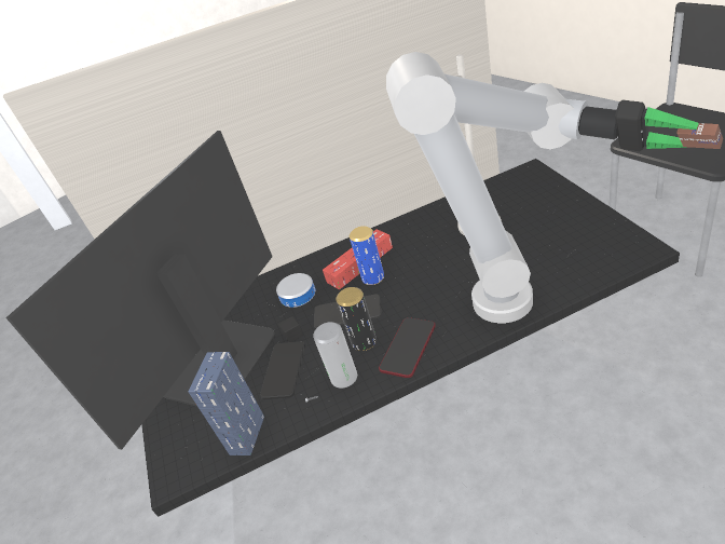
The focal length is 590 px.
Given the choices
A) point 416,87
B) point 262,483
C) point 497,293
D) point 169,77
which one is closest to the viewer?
point 416,87

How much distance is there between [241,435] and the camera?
103.1 cm

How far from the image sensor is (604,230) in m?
1.306

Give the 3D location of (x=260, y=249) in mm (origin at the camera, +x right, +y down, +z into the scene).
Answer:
(-229, -50, 1335)

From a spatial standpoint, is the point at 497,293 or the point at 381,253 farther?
the point at 381,253

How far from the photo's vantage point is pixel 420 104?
868 mm

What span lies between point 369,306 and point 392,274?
115mm

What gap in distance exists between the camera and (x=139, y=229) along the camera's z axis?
102.3cm

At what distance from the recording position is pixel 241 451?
3.468 ft

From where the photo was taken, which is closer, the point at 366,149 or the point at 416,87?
the point at 416,87

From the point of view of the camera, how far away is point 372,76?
60.49 inches

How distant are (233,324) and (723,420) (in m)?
1.498

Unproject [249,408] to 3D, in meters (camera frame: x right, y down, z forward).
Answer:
(-0.202, 0.245, 1.067)

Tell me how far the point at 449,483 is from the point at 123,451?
1217 mm

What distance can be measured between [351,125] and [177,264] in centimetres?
70.9

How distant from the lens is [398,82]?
2.852 feet

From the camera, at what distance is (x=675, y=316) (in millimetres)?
2100
